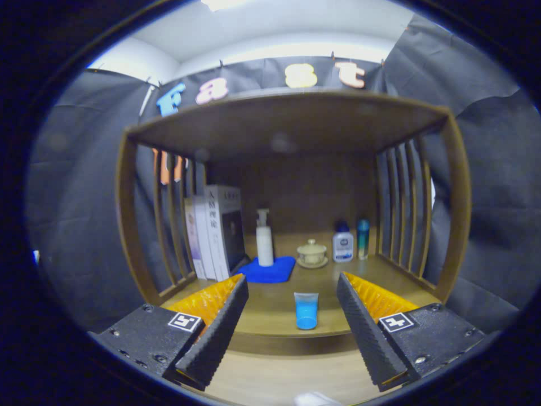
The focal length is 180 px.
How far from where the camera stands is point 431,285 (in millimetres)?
208

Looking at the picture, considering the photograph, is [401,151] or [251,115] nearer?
[251,115]

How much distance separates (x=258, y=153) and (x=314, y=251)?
0.336 meters

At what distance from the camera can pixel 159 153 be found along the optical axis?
0.328m

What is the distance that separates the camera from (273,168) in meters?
0.534

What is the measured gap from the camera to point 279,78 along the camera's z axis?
2.626ft

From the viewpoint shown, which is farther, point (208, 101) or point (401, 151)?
point (401, 151)

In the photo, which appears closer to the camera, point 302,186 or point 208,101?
point 208,101

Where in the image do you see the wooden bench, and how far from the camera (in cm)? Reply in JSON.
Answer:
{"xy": [274, 307], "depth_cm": 28.6}

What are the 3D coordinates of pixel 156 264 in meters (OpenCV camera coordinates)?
(-0.726, 0.421, 0.899)

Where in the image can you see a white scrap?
[314, 398]

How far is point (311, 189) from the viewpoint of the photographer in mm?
519

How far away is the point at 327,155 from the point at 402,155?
0.225 metres

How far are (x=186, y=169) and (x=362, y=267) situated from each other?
1.850ft

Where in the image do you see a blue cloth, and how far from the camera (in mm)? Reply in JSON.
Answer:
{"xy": [269, 269], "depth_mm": 451}

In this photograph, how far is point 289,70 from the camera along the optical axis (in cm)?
78.8

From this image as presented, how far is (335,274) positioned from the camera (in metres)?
0.406

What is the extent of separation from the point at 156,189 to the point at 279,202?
33.9 cm

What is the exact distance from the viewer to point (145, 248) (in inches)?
34.17

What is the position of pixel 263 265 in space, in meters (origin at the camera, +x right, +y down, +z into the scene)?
(-0.024, 0.199, 0.482)

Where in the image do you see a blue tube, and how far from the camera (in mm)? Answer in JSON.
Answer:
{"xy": [306, 310], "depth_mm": 226}
